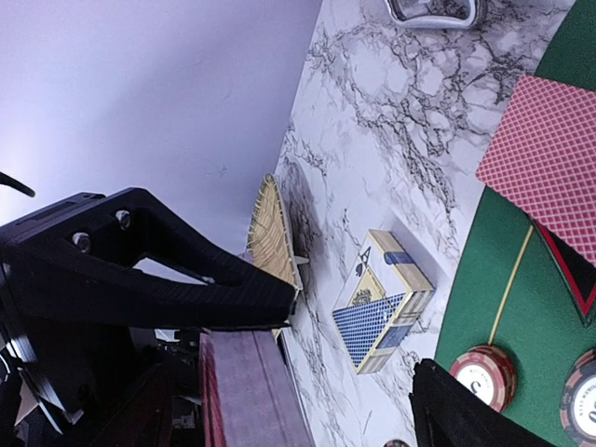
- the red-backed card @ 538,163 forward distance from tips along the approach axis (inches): 2.0
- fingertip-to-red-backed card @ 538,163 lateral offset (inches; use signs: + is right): 4.3
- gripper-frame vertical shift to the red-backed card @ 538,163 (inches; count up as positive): 2.4
